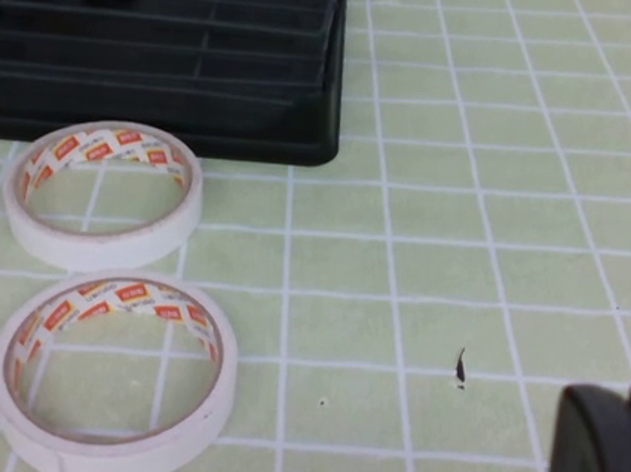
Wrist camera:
1. Is point (92, 385) nearer to the point the photo was taken from than the rack at (165, 55)?
Yes
2. Point (278, 454) — depth?
0.345 meters
3. Work out how far point (523, 184) is from the camera's viewpoint.
0.469 meters
4. What's the distance to point (25, 83) from the camera position?
0.456 meters
5. Estimate the camera's range to point (386, 98).
0.508 meters
6. depth of point (73, 319)
0.371 meters
